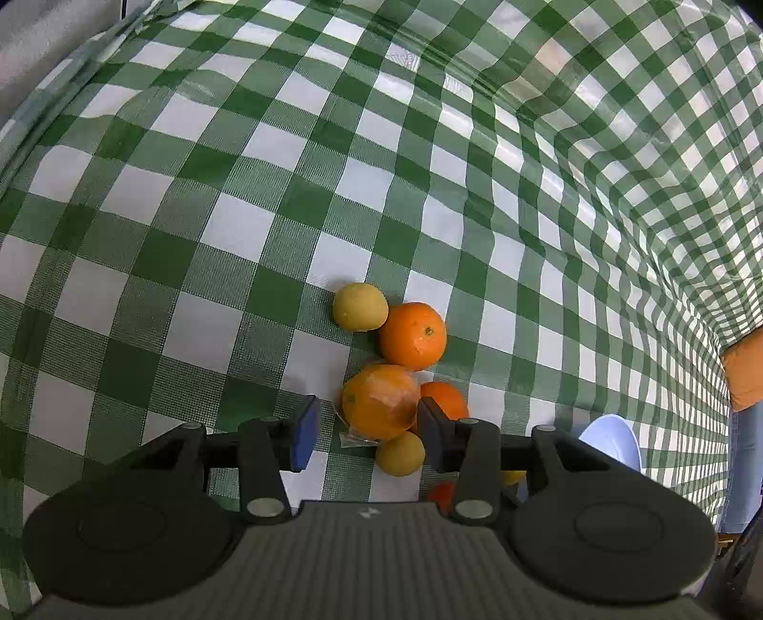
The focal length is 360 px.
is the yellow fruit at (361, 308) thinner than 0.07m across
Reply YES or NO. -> YES
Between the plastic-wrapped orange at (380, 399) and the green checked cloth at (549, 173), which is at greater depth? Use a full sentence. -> Of the plastic-wrapped orange at (380, 399) and the green checked cloth at (549, 173), the more remote from the camera is the green checked cloth.
